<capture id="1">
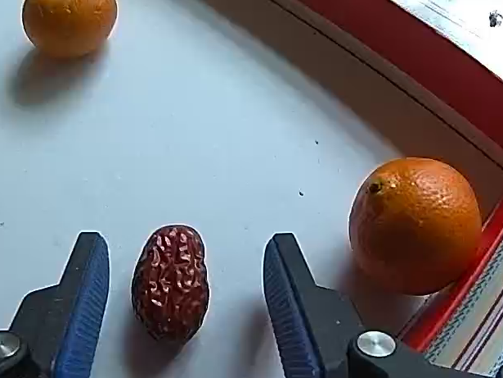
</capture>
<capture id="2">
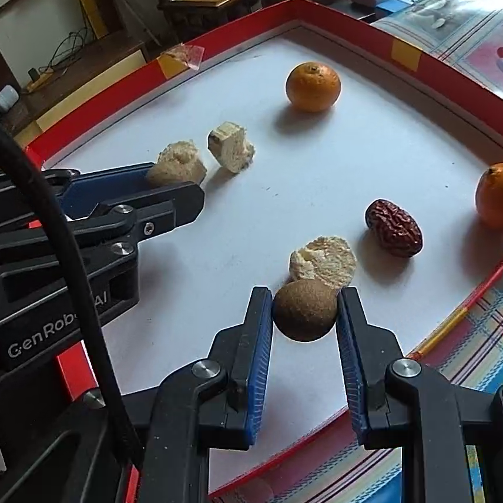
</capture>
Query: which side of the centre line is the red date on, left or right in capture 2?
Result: Right
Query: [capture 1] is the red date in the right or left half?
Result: Left
